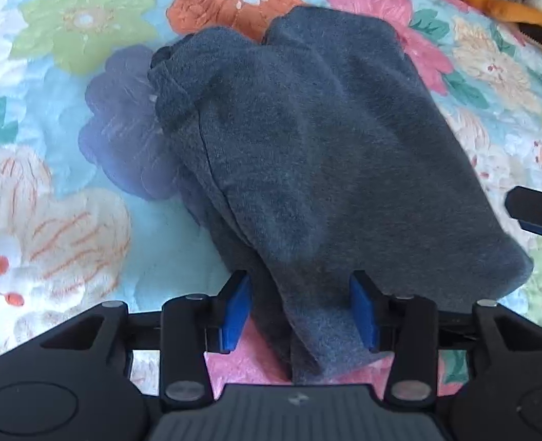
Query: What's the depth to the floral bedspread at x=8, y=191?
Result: 16.9 cm
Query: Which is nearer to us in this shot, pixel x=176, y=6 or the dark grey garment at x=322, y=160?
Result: the dark grey garment at x=322, y=160
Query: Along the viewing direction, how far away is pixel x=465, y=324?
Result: 9.0 cm
